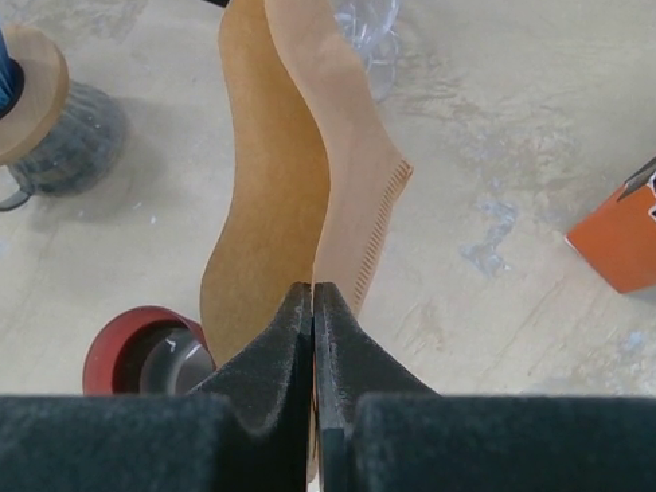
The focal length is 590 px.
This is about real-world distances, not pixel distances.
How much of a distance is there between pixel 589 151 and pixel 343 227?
35.5 cm

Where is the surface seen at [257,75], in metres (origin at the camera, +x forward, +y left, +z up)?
(0.135, 0.016, 0.040)

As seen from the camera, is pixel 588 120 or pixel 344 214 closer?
pixel 344 214

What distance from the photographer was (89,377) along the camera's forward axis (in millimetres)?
328

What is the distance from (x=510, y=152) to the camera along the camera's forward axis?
45.0 centimetres

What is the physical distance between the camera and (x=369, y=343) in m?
0.102

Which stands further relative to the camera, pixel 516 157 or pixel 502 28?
pixel 502 28

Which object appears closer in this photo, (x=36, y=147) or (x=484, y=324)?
(x=484, y=324)

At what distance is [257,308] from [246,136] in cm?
4.2

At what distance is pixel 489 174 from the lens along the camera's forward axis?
17.61 inches

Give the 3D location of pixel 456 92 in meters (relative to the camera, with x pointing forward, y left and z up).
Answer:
(0.473, -0.104, 0.125)

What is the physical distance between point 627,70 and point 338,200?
404mm

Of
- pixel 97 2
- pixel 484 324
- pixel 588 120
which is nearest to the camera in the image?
pixel 484 324

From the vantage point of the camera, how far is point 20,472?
0.031m

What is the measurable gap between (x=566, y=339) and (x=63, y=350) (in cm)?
38.6

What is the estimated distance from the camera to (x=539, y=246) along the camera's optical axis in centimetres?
42.4

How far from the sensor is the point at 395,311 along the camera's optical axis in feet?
1.411

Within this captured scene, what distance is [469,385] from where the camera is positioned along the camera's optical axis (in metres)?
0.402

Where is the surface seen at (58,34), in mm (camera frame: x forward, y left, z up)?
(581, 274, 215)

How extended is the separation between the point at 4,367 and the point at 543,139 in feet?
1.546

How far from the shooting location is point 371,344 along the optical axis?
10.1 centimetres

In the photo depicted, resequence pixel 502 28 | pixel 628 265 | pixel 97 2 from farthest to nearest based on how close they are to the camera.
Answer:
1. pixel 97 2
2. pixel 502 28
3. pixel 628 265

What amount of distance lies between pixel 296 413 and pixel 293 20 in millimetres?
97
